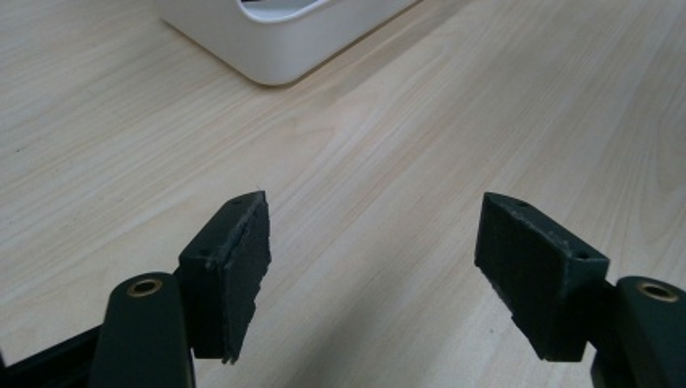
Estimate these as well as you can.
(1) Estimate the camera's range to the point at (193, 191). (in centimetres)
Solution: 18
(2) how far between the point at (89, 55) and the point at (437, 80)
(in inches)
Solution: 9
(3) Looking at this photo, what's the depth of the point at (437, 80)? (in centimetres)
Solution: 24
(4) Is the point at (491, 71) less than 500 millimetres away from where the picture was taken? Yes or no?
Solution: yes
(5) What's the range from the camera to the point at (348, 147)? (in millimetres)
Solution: 200
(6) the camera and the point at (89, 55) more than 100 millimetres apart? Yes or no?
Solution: yes
